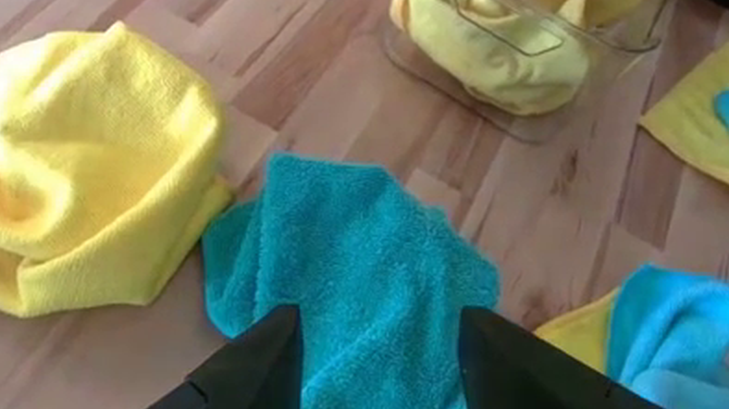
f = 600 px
From the jaws, how far left or right is the cloth seen at 6,171 (inches)? Answer in JSON. Count right as positive.
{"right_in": -6.8}
How far must you still advance to be level with the cloth seen at 6,171 (inches)? Answer in JSON.
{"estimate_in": 7.6}
